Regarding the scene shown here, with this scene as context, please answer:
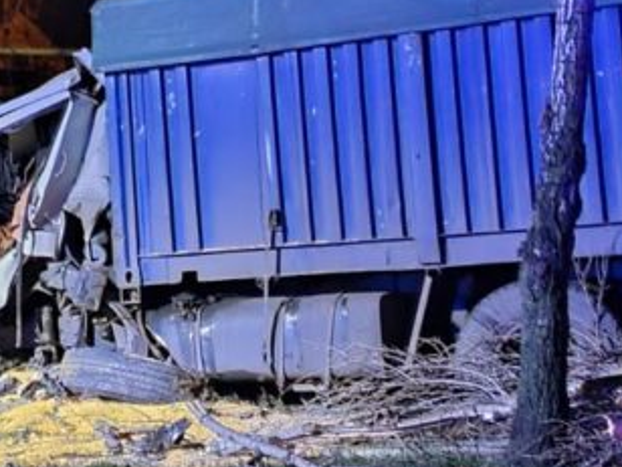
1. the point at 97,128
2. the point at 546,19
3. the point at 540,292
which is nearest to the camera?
the point at 540,292

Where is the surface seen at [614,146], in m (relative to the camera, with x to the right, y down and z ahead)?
(1.81, -0.54, 8.26)

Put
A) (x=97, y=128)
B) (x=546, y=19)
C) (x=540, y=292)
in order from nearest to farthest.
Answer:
(x=540, y=292), (x=546, y=19), (x=97, y=128)

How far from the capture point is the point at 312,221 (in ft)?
29.4

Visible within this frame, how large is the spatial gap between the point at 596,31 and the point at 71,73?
4115mm

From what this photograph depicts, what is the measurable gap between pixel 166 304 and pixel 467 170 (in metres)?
2.58

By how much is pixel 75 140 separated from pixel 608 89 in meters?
4.14

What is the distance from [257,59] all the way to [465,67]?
1.50m

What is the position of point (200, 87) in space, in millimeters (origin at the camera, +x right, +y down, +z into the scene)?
(-800, -1055, 9313)

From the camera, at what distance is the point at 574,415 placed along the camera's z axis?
223 inches

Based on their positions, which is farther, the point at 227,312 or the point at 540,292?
the point at 227,312

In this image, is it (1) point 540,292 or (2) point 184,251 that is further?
(2) point 184,251

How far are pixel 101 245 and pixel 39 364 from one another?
1331 millimetres

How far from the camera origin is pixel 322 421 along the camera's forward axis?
7300 millimetres

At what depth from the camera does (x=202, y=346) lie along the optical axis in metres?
9.38

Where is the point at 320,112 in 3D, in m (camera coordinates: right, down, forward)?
(0.05, -0.83, 8.94)

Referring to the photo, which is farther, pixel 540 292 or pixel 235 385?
pixel 235 385

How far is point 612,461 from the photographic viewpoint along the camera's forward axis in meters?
5.36

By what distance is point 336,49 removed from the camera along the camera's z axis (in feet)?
29.2

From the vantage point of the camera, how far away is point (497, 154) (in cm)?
845

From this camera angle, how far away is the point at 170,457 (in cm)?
723

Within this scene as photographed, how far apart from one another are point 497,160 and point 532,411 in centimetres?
318

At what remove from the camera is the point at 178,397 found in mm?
9555
